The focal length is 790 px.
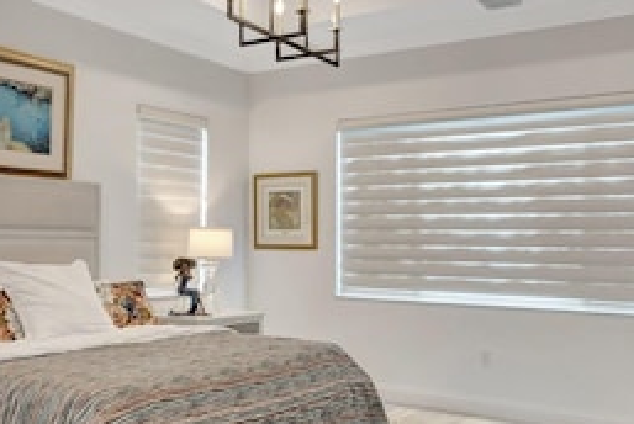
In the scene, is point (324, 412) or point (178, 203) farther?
point (178, 203)

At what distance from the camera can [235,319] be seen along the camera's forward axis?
208 inches

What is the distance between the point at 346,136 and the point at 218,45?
1218 millimetres

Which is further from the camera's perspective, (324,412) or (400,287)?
(400,287)

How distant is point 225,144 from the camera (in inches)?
251

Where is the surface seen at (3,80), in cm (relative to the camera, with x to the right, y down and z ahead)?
(-184, -77, 443)

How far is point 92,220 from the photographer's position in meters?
5.01

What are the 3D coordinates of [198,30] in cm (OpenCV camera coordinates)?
(-86, -130, 557)

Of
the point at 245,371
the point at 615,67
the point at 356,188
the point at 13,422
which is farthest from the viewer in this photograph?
the point at 356,188

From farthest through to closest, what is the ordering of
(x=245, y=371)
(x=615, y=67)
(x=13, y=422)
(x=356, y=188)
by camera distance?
(x=356, y=188), (x=615, y=67), (x=245, y=371), (x=13, y=422)

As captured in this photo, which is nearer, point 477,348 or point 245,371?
point 245,371

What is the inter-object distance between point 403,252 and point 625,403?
1.73 metres

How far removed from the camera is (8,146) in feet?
14.7

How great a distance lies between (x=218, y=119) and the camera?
6286 millimetres

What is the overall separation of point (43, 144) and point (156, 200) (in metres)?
1.16

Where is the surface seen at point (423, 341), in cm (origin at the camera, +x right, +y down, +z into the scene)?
(73, 92, 583)

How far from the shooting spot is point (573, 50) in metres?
5.32

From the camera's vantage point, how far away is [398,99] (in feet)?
19.5

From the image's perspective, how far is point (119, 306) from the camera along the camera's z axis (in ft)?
14.7

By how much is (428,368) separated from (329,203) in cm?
144

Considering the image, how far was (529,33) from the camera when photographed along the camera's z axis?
5460 millimetres

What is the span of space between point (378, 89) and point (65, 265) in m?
2.71

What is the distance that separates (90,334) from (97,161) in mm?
1523
